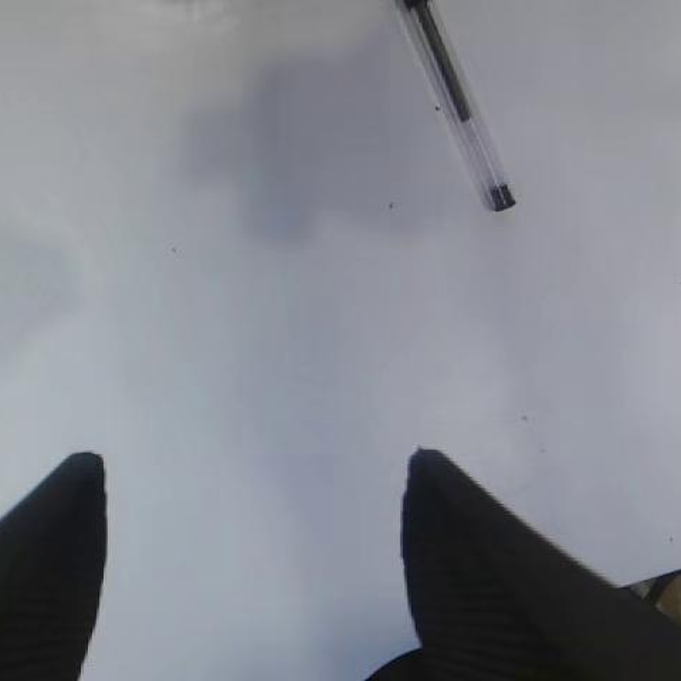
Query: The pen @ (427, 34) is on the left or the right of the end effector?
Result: Right.
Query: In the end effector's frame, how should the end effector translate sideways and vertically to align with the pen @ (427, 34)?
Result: 0.065 m to the right / 0.077 m up.
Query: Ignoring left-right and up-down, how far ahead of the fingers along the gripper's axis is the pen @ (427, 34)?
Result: Approximately 0.182 m.
